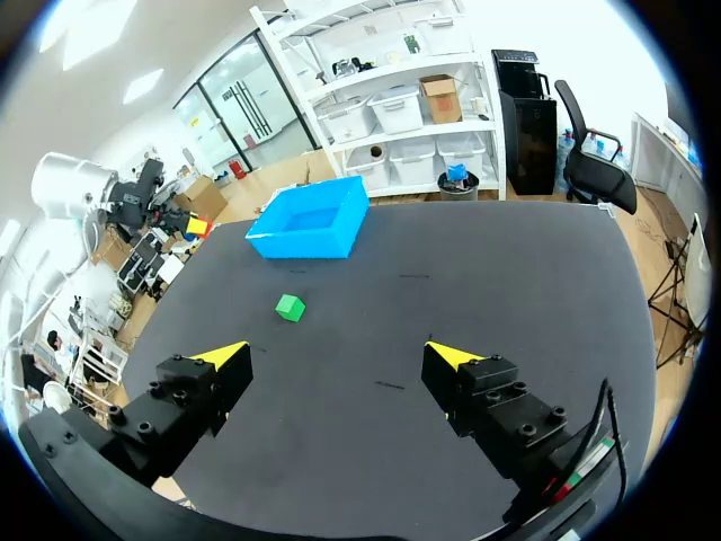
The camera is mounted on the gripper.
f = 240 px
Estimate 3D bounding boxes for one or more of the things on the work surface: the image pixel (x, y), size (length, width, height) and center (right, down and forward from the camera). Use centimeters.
green cube: [291, 308]; [3.4, 3.1, 2.7]; [-10.8, 6.3, 36.2] cm

